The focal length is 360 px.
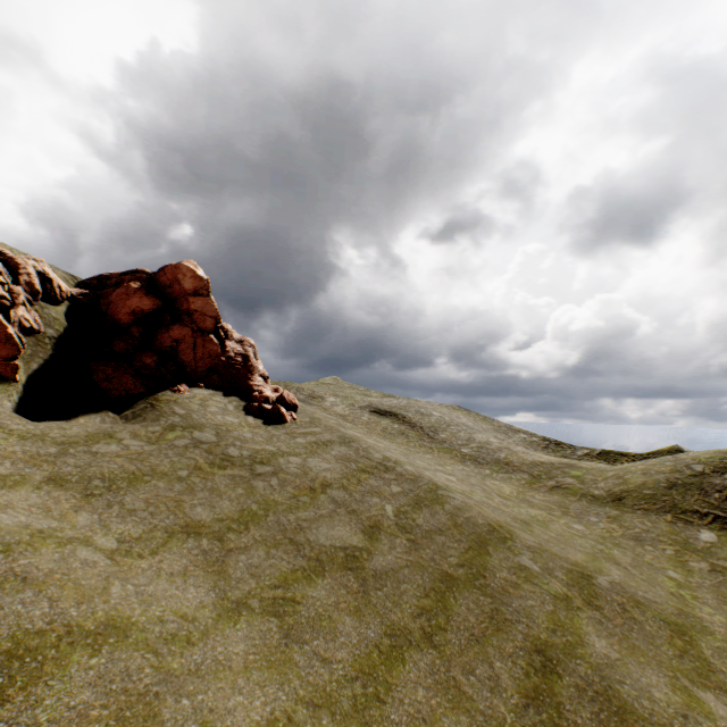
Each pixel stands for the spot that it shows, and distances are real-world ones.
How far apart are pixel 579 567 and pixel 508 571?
3.98 meters

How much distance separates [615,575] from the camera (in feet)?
50.4

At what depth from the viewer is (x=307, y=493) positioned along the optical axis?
15438 mm

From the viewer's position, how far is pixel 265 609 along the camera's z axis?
9766 millimetres

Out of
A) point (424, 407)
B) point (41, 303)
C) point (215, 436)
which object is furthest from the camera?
point (424, 407)

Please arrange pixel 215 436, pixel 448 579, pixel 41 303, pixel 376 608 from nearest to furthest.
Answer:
pixel 376 608, pixel 448 579, pixel 215 436, pixel 41 303

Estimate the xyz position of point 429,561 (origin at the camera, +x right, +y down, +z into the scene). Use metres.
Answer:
(2.40, 7.16, 13.12)

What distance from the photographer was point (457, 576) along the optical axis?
12.7m

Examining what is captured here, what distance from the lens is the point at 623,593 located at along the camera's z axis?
46.0 ft

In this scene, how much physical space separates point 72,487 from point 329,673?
31.1 ft

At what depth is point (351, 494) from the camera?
16125 mm

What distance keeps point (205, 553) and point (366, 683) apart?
5.69 m

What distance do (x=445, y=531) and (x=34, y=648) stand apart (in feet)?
41.6

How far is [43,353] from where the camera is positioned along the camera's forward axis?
1716 centimetres

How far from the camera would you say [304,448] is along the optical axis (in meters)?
19.3

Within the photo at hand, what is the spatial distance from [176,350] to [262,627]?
57.5 feet

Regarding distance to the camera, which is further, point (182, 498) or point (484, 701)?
point (182, 498)

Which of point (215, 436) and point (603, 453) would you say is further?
point (603, 453)

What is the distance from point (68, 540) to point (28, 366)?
1119 cm

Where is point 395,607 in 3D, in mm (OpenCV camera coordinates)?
(978, 7363, 10984)

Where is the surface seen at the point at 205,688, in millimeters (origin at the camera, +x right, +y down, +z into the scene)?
(-3121, 6411, 7160)

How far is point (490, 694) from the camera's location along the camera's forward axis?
29.7ft

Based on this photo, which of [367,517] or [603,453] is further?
[603,453]
